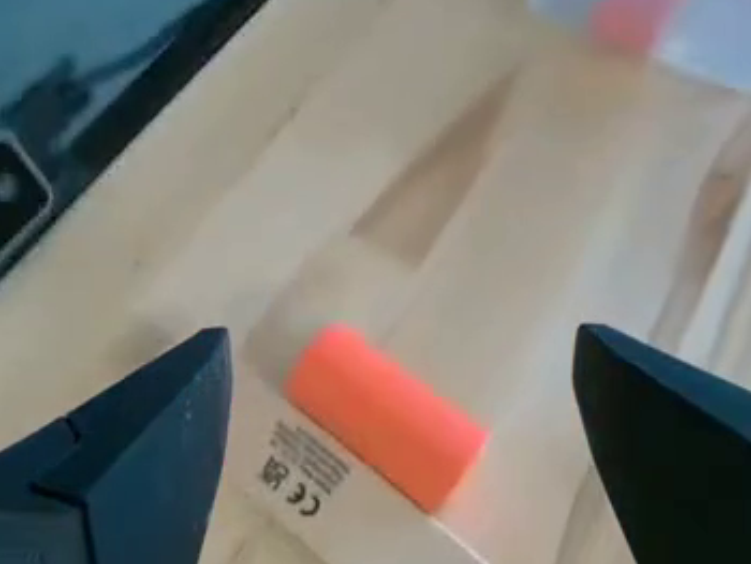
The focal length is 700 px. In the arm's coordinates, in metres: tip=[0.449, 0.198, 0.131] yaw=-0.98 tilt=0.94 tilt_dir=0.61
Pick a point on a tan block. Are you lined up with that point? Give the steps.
Tan block: pixel (327, 490)
Spot straight below the gripper: (389, 512)
Gap right in the picture ≈ -0.019 m
Gap up in the picture ≈ 0.008 m
Picture right, in the arm's axes = (cos(yaw), sin(yaw)) = (cos(-0.98), sin(-0.98)) = (0.557, -0.830)
Picture up, in the arm's axes = (-sin(yaw), cos(yaw)) = (0.830, 0.557)
Move = gap right · picture right + gap up · picture up = -0.019 · (0.557, -0.830) + 0.008 · (0.830, 0.557) = (-0.004, 0.020) m
Goal = tip + move = (0.449, 0.198) + (-0.004, 0.020) = (0.445, 0.218) m
Length of the move = √((-0.004)² + 0.020²) = 0.02040 m
Lined up (within 0.02 m)? 0.02040 ≥ 0.02, so no
